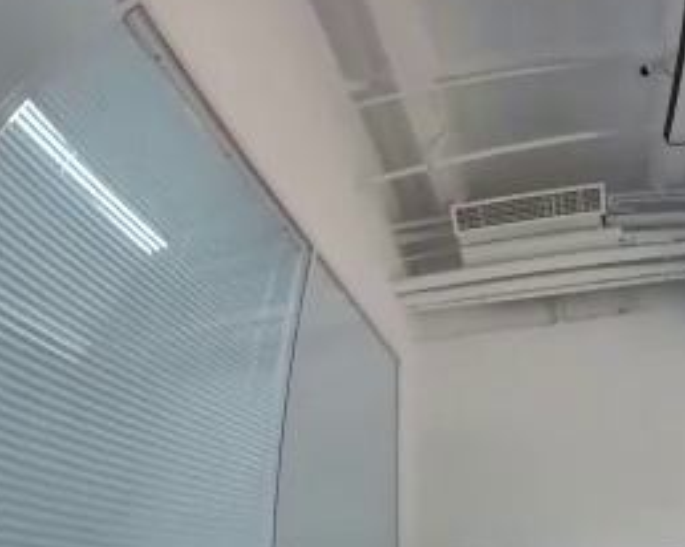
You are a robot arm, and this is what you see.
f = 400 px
point-to-point distance the point at [362, 88]–the point at [378, 489] (metres):
2.1
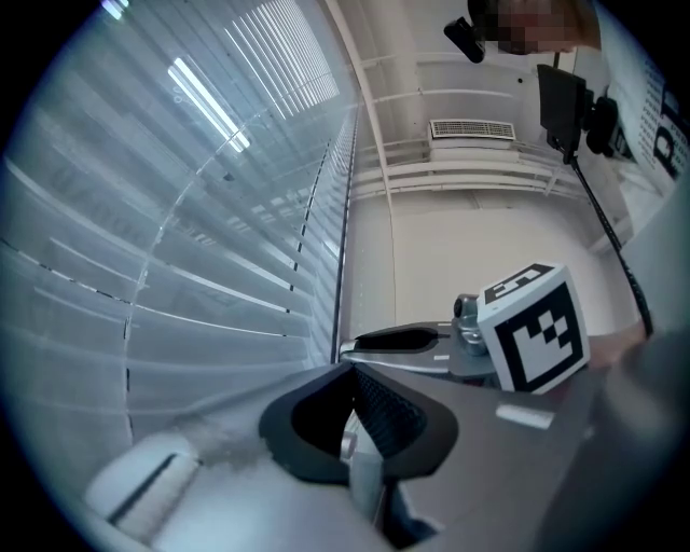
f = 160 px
point-to-point distance the point at [480, 314]–the point at [416, 170] (metres):
1.7
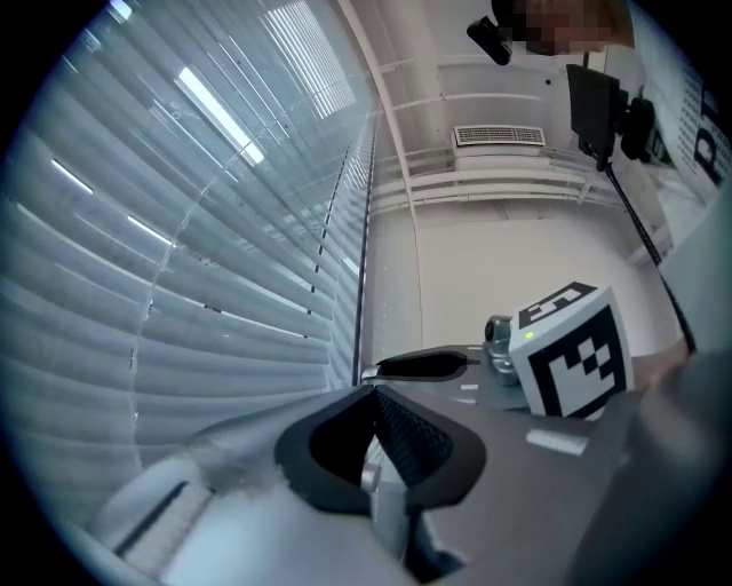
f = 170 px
point-to-point distance the point at [410, 149]–the point at [416, 166] (metres):
0.2
